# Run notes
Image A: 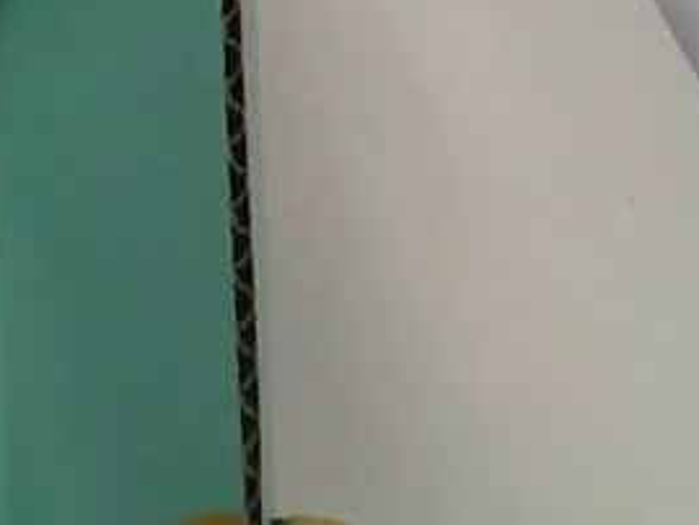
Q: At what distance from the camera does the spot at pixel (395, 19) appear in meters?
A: About 0.393 meters.
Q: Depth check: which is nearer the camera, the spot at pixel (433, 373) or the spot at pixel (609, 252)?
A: the spot at pixel (433, 373)
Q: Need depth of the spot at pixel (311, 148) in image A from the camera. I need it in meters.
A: That's 0.340 meters.
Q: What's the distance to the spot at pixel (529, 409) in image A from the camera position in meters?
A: 0.359 meters, roughly.
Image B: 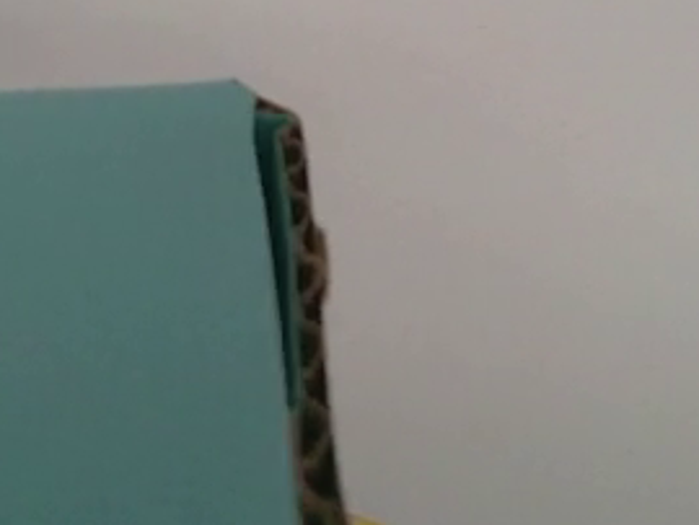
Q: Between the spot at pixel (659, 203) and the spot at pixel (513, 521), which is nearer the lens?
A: Looks like the spot at pixel (513, 521).
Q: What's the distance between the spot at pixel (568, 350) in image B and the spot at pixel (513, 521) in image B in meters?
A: Roughly 0.049 meters.
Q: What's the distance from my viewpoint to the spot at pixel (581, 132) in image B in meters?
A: About 0.304 meters.
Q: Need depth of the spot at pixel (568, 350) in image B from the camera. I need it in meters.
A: Close to 0.272 meters.
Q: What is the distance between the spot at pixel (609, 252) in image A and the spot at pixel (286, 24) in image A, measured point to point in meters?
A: My estimate is 0.165 meters.
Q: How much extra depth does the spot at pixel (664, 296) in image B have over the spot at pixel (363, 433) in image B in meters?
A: Estimated 0.040 meters.
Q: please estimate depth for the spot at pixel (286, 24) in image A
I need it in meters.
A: It's 0.355 meters away.
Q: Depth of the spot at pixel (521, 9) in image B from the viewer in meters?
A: It's roughly 0.320 meters from the lens.
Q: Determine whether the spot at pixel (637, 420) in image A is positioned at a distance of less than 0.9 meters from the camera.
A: yep
